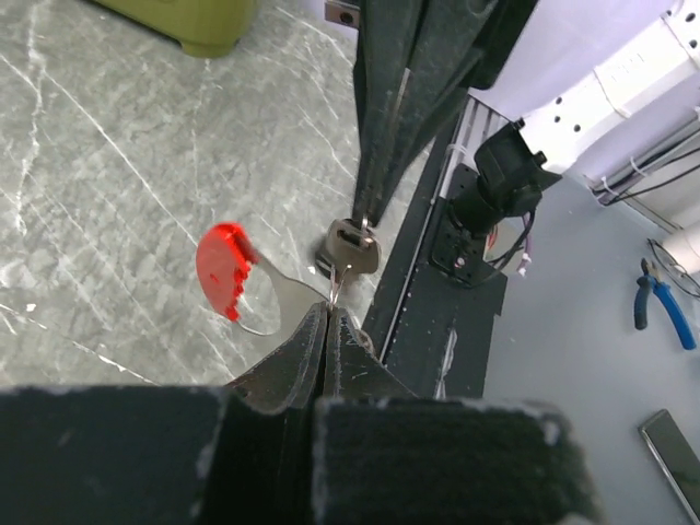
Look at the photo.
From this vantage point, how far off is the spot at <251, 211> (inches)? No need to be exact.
18in.
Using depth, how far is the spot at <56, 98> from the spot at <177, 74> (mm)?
135mm.
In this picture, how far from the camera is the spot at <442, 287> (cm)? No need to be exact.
51cm.
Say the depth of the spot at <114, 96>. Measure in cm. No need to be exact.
46cm.
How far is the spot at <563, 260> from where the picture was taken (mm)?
632mm.
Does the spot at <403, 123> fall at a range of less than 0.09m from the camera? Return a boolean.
False
